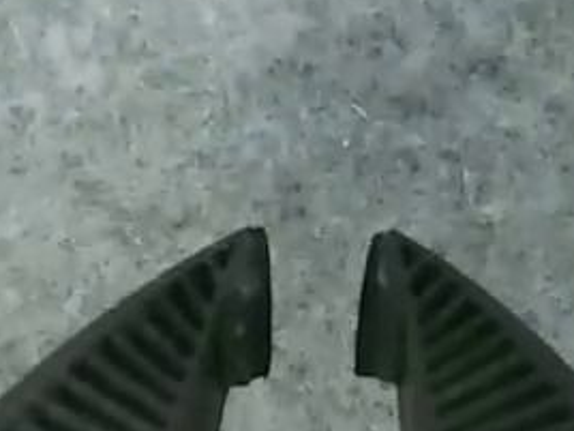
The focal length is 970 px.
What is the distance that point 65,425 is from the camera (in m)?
0.096

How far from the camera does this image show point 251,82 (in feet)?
0.493

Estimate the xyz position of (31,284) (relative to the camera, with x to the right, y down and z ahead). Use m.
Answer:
(-0.039, 0.010, 0.152)

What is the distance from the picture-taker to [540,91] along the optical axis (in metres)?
0.153

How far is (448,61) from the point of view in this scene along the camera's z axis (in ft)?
0.498

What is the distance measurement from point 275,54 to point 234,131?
1.4 centimetres

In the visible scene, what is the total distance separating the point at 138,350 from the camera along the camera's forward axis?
4.23 inches

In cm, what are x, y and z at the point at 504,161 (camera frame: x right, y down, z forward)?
(3.5, -0.8, 15.5)

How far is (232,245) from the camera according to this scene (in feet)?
0.414

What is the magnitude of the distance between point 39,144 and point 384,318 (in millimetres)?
62

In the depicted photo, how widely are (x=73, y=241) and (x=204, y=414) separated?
52mm

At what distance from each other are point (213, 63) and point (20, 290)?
1.78 inches

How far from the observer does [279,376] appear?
0.157m

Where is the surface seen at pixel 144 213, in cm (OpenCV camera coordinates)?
(-2.2, 0.0, 15.2)

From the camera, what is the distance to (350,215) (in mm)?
154

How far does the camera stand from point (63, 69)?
0.486ft

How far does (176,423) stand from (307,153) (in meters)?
0.063
